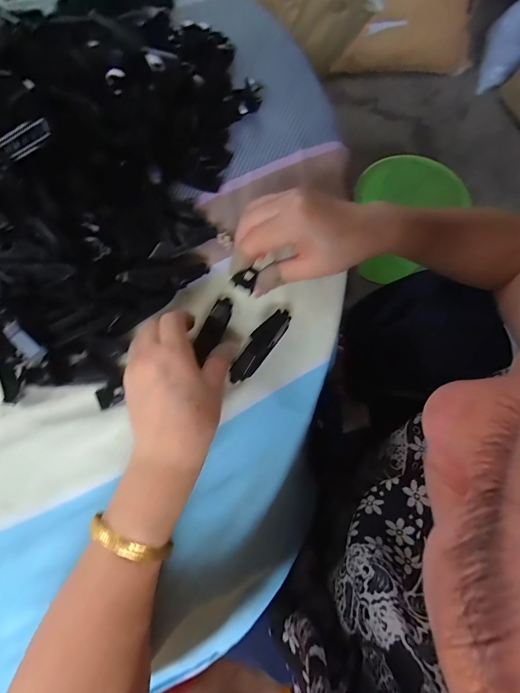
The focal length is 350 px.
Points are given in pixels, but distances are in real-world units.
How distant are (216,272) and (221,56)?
296 mm

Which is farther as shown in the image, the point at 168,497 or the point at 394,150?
the point at 394,150

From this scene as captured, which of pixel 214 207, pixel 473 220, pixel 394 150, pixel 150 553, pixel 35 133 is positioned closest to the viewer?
pixel 150 553

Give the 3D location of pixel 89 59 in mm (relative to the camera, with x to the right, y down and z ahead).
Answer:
(-165, -277, 335)

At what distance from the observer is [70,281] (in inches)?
11.43

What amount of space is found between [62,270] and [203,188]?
16.8 centimetres

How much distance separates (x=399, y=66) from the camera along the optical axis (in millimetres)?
1588

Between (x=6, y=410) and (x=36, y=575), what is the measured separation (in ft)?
0.428

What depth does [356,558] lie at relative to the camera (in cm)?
26.0

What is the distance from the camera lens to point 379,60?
5.165 ft

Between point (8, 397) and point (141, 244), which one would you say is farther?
point (141, 244)

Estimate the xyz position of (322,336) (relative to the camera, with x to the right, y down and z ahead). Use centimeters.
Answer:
(5.9, -1.0, 33.0)

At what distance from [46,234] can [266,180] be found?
0.220 metres

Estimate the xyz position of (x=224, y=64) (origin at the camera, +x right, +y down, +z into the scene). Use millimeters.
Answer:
(-43, -344, 423)

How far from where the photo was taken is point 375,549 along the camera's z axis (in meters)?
0.261

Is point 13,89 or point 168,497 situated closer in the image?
point 168,497

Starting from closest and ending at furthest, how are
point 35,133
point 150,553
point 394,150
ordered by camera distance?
point 150,553 < point 35,133 < point 394,150

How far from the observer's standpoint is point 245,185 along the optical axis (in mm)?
372

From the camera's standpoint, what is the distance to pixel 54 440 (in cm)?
28.5

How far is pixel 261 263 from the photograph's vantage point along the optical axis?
31.0cm

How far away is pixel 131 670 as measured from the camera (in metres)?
0.201

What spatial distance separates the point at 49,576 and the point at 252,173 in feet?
1.325

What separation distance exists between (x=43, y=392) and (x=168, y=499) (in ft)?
0.519
